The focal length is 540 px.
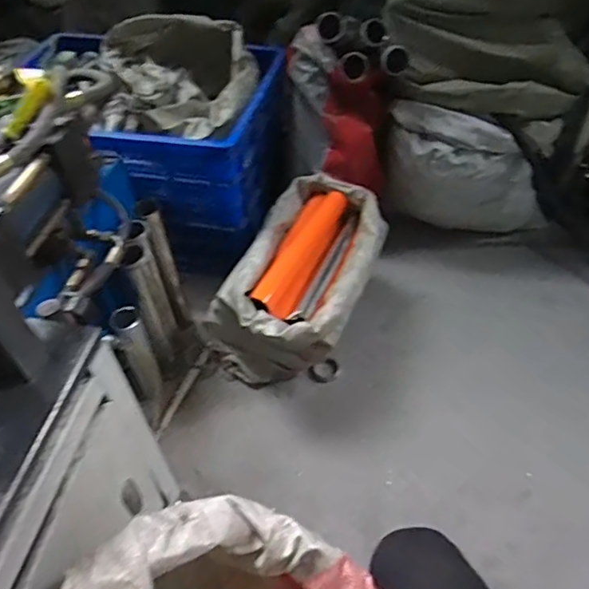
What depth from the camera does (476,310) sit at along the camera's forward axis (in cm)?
138.3

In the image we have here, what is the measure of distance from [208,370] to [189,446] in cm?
19.7

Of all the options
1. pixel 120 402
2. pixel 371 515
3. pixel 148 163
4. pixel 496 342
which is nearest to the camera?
pixel 120 402

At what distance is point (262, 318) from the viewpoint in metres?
1.038

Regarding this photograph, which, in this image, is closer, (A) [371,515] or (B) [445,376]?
(A) [371,515]

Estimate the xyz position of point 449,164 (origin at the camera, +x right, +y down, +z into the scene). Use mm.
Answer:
(383, -322, 1318)

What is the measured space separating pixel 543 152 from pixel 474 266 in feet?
1.122

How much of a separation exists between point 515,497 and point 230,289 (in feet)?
2.293

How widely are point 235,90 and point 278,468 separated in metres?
0.837

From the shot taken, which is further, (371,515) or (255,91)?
(255,91)

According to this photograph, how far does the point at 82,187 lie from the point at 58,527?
14.79 inches

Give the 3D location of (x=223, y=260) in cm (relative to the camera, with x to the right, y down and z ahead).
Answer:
(-18.2, -8.7, 136.8)

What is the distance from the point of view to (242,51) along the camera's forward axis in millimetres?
1295

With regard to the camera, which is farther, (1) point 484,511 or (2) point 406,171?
(2) point 406,171

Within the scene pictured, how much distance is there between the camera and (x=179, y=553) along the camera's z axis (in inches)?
21.20

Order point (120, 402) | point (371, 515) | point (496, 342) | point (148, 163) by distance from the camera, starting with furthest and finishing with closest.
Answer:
point (496, 342), point (148, 163), point (371, 515), point (120, 402)

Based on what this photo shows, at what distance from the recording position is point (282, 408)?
3.804 ft

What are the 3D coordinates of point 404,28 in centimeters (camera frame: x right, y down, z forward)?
(27.5, -66.7, 132.8)

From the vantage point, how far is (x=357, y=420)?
1.158 m

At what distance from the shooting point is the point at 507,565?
0.964 m

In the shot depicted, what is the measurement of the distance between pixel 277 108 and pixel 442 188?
514 millimetres

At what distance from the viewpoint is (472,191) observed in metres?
1.387
